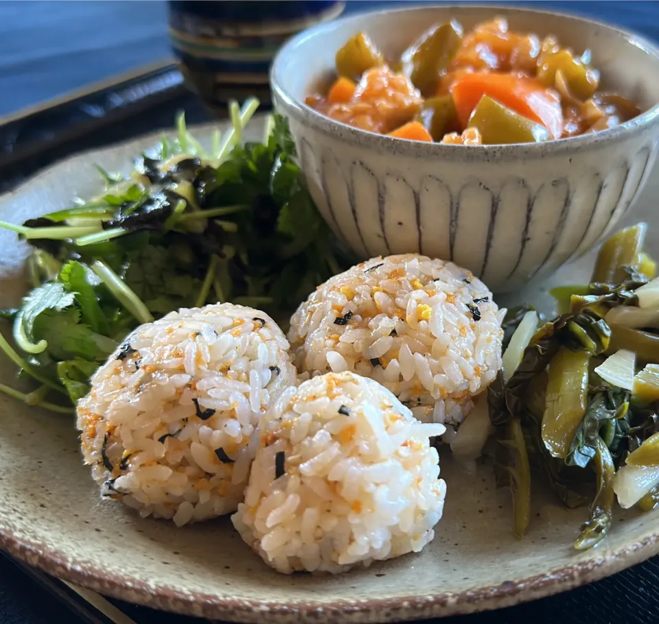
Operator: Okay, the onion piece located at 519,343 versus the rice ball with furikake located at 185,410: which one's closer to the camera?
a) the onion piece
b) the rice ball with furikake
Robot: b
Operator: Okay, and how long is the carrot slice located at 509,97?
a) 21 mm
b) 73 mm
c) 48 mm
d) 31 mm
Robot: d
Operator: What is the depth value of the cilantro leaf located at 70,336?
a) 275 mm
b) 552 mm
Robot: a
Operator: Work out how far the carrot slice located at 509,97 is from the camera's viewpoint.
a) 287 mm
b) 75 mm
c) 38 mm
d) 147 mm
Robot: a
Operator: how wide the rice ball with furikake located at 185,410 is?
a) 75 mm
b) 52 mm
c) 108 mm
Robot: b
